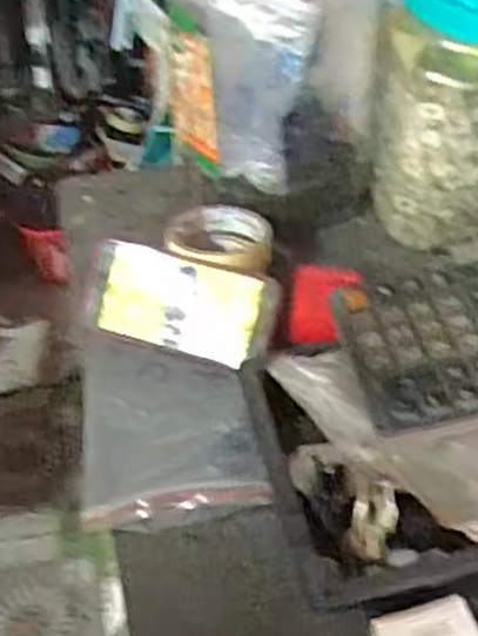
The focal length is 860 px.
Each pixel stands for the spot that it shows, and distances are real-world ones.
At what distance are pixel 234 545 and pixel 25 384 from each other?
4.861 ft

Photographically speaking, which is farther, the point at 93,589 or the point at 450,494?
the point at 93,589

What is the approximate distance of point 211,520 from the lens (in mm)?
593

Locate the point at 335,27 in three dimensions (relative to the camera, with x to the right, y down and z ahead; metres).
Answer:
(0.078, -0.235, 0.696)

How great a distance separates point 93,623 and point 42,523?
0.23 meters

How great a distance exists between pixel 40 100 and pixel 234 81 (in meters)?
1.29

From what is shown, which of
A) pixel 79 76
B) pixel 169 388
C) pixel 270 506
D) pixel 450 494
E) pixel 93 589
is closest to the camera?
pixel 450 494

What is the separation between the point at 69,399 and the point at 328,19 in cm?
145.4

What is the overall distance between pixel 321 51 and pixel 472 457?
358 mm

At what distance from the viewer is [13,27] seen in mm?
1704

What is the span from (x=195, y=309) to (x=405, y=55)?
277 mm

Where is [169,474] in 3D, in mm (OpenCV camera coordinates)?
(-49, 110, 604)

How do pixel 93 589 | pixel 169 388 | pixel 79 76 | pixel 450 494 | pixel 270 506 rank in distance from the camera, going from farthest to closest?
pixel 79 76 > pixel 93 589 > pixel 169 388 > pixel 270 506 > pixel 450 494

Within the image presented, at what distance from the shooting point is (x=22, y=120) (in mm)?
2027

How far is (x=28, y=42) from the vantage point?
69.14 inches

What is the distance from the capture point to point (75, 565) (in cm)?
168.7

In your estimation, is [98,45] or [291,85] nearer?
[291,85]

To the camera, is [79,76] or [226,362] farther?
[79,76]

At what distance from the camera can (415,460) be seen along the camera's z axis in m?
0.56

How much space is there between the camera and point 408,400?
537 mm

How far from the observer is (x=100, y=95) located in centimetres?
198.3

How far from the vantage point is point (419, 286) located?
0.63 meters

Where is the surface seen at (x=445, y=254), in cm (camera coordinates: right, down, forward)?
(17.4, -5.4, 71.3)
